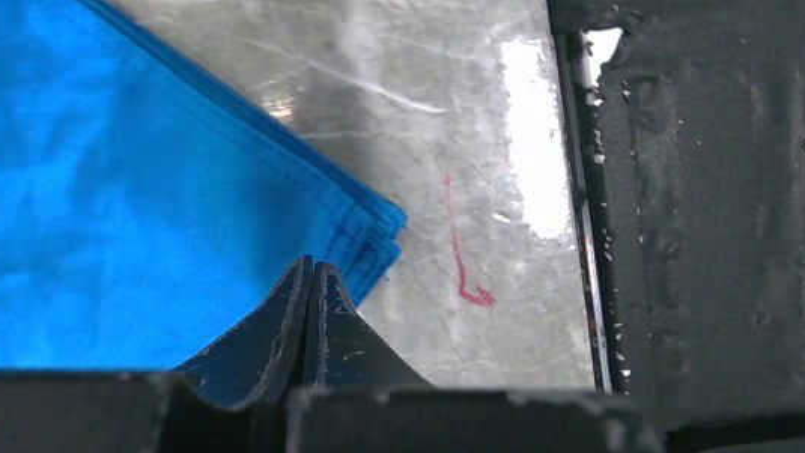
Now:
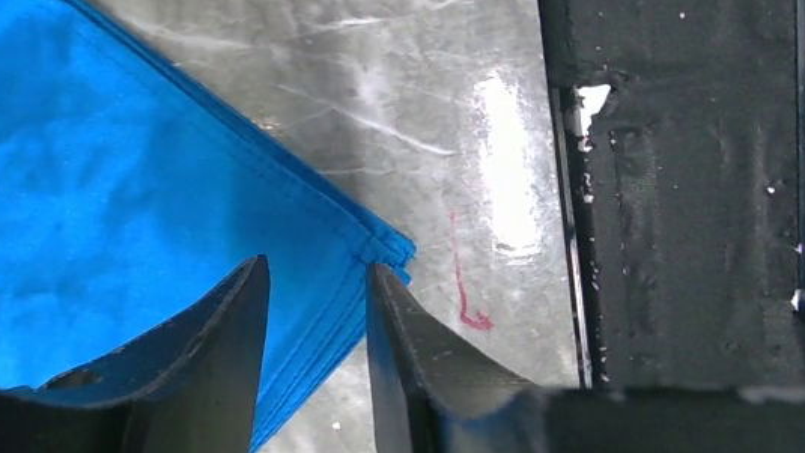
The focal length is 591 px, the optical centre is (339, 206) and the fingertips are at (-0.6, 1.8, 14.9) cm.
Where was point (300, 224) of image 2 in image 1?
[278, 194]
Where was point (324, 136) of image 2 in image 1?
[302, 96]
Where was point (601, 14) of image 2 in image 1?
out of view
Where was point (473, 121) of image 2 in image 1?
[466, 74]
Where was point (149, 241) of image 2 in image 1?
[121, 215]
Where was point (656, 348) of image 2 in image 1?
[678, 324]
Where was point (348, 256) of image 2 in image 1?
[331, 227]
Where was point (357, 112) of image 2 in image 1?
[337, 68]
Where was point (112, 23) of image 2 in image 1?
out of view
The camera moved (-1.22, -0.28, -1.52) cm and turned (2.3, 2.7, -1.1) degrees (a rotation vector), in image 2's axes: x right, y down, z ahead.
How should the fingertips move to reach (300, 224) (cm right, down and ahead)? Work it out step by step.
Match in image 1: (278, 194)
Lens distortion: small
Without the rotation = (278, 194) rotated by (-2.3, -2.7, 1.1) degrees = (250, 216)
Parallax in x = 250 − 300 = -50 px
Pixels from centre = 250 − 339 = -89 px
Depth = (focal length × move right − pixels from centre × move ahead) / parallax = (591 × (-1.22) − (-89) × (-1.52)) / (-50) = (-721.02 − 135.28) / (-50) = -856.3 / (-50) = 17.1 cm
Right of the camera = (x − centre x) × depth / focal length = (300 − 339) × 17.1 / 591 = -1.1 cm
Down from the camera = (y − centre y) × depth / focal length = (224 − 206) × 17.1 / 591 = 0.5 cm
Offset = (right, down, depth) − fingertips = (-1.1, 0.5, 17.1) − (-0.6, 1.8, 14.9) = (-0.5, -1.3, 2.2) cm
Between the fingers? no
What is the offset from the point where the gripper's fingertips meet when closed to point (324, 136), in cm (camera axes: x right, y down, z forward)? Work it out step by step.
Match in image 1: (302, 96)
Lens distortion: small
Without the rotation = (302, 96) rotated by (-2.3, -2.7, 1.1) degrees = (276, 119)
Parallax in x = 276 − 324 = -48 px
Pixels from centre = 276 − 339 = -63 px
Depth = (focal length × move right − pixels from centre × move ahead) / parallax = (591 × (-1.22) − (-63) × (-1.52)) / (-48) = (-721.02 − 95.76) / (-48) = -816.78 / (-48) = 17.0 cm
Right of the camera = (x − centre x) × depth / focal length = (324 − 339) × 17.0 / 591 = -0.4 cm
Down from the camera = (y − centre y) × depth / focal length = (136 − 206) × 17.0 / 591 = -2.0 cm
Offset = (right, down, depth) − fingertips = (-0.4, -2.0, 17.0) − (-0.6, 1.8, 14.9) = (0.2, -3.8, 2.1) cm
Between the fingers? no
